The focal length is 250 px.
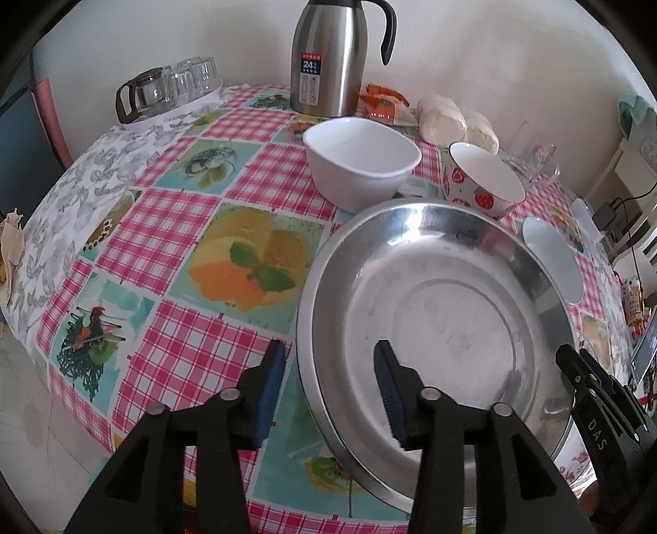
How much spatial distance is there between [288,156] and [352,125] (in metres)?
0.093

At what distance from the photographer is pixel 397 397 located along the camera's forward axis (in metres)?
0.077

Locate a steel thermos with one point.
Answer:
[329,62]

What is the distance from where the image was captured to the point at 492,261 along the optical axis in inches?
7.87

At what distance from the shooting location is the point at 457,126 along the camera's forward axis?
307mm

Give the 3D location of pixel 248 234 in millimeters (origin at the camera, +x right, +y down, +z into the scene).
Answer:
(-74, -45, 227)

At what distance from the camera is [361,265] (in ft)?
0.591

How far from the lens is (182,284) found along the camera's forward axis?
0.195 m

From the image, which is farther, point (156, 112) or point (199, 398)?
point (156, 112)

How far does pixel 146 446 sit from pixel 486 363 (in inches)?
8.40

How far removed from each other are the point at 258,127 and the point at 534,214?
0.472m

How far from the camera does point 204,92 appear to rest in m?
0.394

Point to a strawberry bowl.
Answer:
(481,181)

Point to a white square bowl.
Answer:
(361, 164)

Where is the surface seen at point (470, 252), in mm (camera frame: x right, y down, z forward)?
(132, -28, 206)

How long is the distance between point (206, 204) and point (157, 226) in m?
0.061

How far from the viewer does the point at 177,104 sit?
0.367m

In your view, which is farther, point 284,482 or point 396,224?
point 396,224

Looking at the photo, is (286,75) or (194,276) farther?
(286,75)

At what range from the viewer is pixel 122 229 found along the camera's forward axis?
21.9cm

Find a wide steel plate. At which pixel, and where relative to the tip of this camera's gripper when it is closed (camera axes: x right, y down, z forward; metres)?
(431,312), offset (0.079, -0.012, 0.047)
